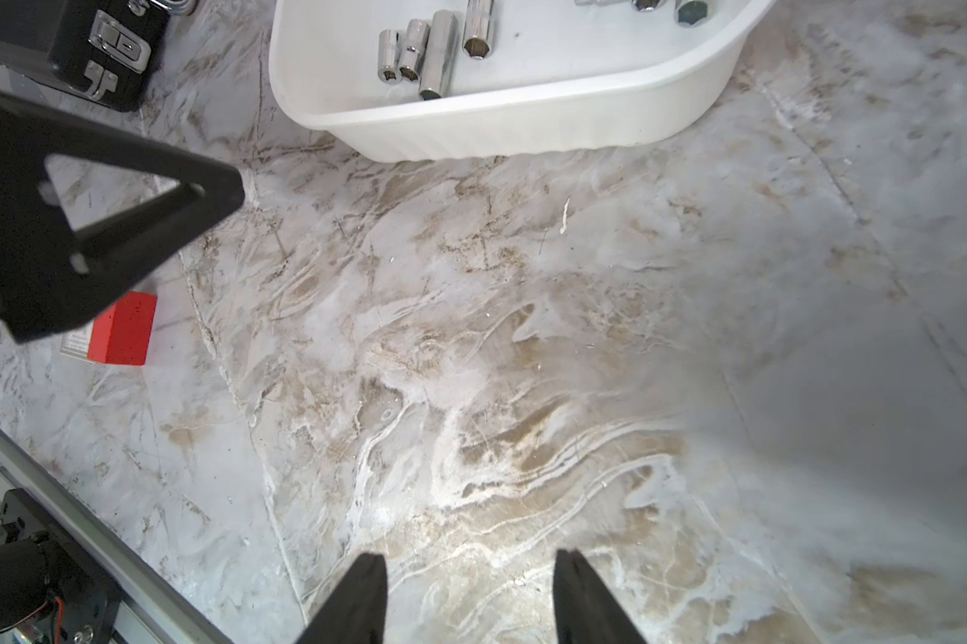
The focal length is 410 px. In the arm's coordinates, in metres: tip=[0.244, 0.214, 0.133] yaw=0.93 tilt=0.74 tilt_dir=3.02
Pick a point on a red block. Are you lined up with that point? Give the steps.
Red block: at (120, 337)
Spot straight below the gripper: (574, 489)
Error right in the image ≈ -0.363 m
Error up in the image ≈ 0.091 m
Image right, in the arm's axes = (cos(yaw), sin(yaw)) = (cos(0.93), sin(0.93)) = (0.598, 0.802)
Image up, in the arm's axes = (-sin(yaw), cos(yaw)) = (-0.802, 0.598)
Move = error right * image right + error up * image up = -0.363 * (0.598, 0.802) + 0.091 * (-0.802, 0.598) = (-0.290, -0.237) m
New position = tip + move = (0.244, 0.214) + (-0.290, -0.237) = (-0.046, -0.023) m
Length of the move = sqrt((-0.290)^2 + (-0.237)^2) = 0.375 m
Lined up (within 0.02 m)? 0.375 >= 0.02, so no
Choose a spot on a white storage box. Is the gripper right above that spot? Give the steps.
White storage box: at (618, 51)
Spot straight below the gripper: (574, 489)
Error right in the image ≈ 0.033 m
Error up in the image ≈ 0.212 m
Image right, in the arm's axes = (cos(yaw), sin(yaw)) = (cos(0.93), sin(0.93)) = (0.598, 0.802)
Image up, in the arm's axes = (-sin(yaw), cos(yaw)) = (-0.802, 0.598)
Move = error right * image right + error up * image up = 0.033 * (0.598, 0.802) + 0.212 * (-0.802, 0.598) = (-0.150, 0.153) m
New position = tip + move = (0.244, 0.214) + (-0.150, 0.153) = (0.094, 0.367) m
Length of the move = sqrt((-0.150)^2 + 0.153^2) = 0.214 m
Lined up (within 0.02 m)? 0.214 >= 0.02, so no
